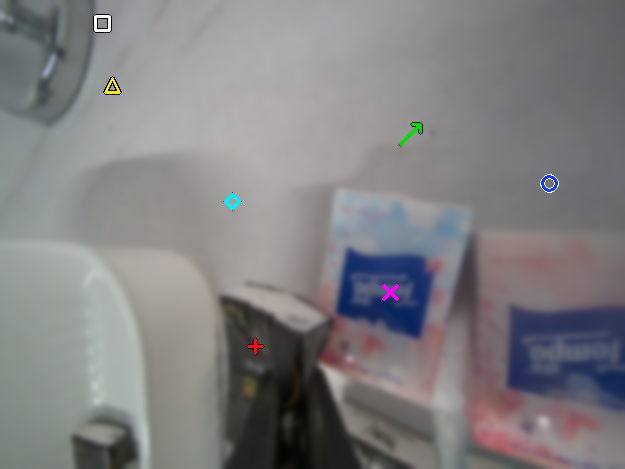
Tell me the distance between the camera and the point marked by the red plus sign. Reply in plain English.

From the lens, the point marked by the red plus sign is about 0.088 m away.

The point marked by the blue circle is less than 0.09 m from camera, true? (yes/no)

no

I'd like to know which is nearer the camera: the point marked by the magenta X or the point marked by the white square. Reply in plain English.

Checking the point marked by the magenta X against the point marked by the white square, the one with less depth is the point marked by the magenta X.

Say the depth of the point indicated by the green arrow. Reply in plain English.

The distance between the lens and the point indicated by the green arrow is 0.121 m.

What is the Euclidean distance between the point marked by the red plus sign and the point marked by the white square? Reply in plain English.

A string stretched from the point marked by the red plus sign to the point marked by the white square would measure 0.251 m.

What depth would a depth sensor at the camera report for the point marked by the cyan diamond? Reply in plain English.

Along the camera's viewing axis, the point marked by the cyan diamond is 0.157 m out.

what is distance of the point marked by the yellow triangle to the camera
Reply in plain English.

The point marked by the yellow triangle is at a depth of 0.190 m.

